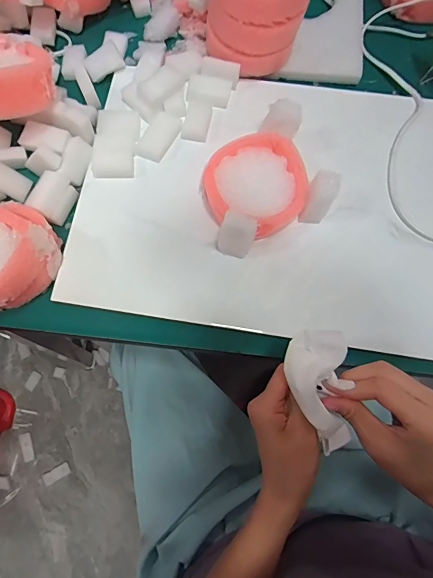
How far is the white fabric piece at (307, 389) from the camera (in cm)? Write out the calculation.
Endpoints: (306, 330), (329, 455)
Actual span ≈ 9.2 cm
Span in pixels = sqrt((329 - 306)^2 + (455 - 330)^2) = 127 px
Focal length ≈ 380 px
Depth = focal length * actual span / span in pixels = 380 * 9.2 / 127 = 27.5 cm
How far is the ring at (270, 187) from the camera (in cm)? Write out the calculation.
Endpoints: (216, 247), (339, 174)
Actual span ≈ 14.1 cm
Span in pixels = sqrt((339 - 216)^2 + (247 - 174)^2) = 143 px
Depth = focal length * actual span / span in pixels = 380 * 14.1 / 143 = 37.5 cm
